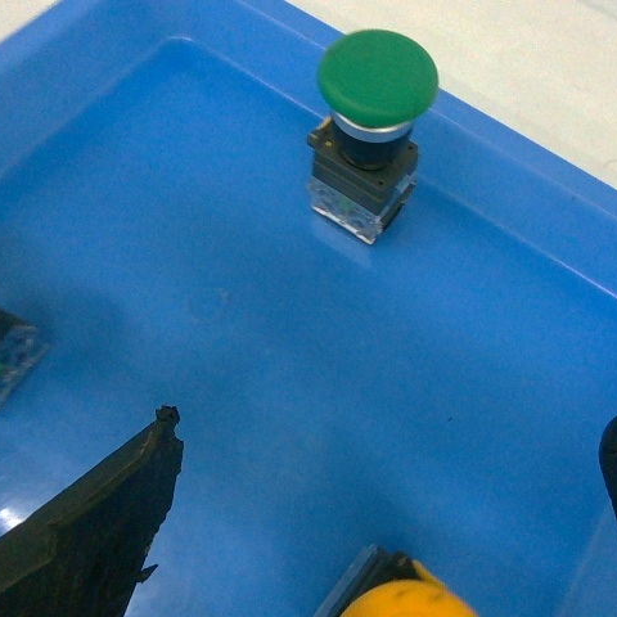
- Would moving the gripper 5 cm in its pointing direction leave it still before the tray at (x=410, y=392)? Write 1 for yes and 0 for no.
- 1
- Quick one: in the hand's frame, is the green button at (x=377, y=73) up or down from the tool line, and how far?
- The TCP, moving up or down in the end effector's frame to center on the green button at (x=377, y=73), needs to go 5.8 cm up.
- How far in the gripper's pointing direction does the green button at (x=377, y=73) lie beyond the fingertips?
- 10.4 cm more.
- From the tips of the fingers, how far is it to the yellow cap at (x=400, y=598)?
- The fingertips are 5.4 cm from the yellow cap at (x=400, y=598).
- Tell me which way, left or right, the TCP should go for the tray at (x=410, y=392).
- Right for the tray at (x=410, y=392).
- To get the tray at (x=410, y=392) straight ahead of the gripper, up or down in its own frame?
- In the gripper's own frame, the vertical direction toward the tray at (x=410, y=392) is down.
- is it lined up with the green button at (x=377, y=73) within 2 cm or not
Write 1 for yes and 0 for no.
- 0
